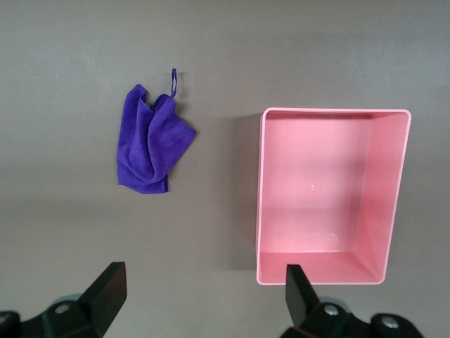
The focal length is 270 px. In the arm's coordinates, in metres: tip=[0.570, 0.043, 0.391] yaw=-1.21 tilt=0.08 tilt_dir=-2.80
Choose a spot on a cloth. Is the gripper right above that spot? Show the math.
Cloth: pixel (155, 137)
Going straight down, the gripper lands at: (219, 160)
Error right in the image ≈ -0.118 m
Error up in the image ≈ 0.051 m
Image right, in the arm's axes = (cos(yaw), sin(yaw)) = (cos(-1.21), sin(-1.21)) = (0.353, -0.936)
Image up, in the arm's axes = (-sin(yaw), cos(yaw)) = (0.936, 0.353)
Move = error right * image right + error up * image up = -0.118 * (0.353, -0.936) + 0.051 * (0.936, 0.353) = (0.006, 0.128) m
New position = tip + move = (0.570, 0.043) + (0.006, 0.128) = (0.576, 0.171) m
Distance to move = sqrt(0.006^2 + 0.128^2) = 0.128 m
Lined up (within 0.02 m)? 0.128 >= 0.02, so no
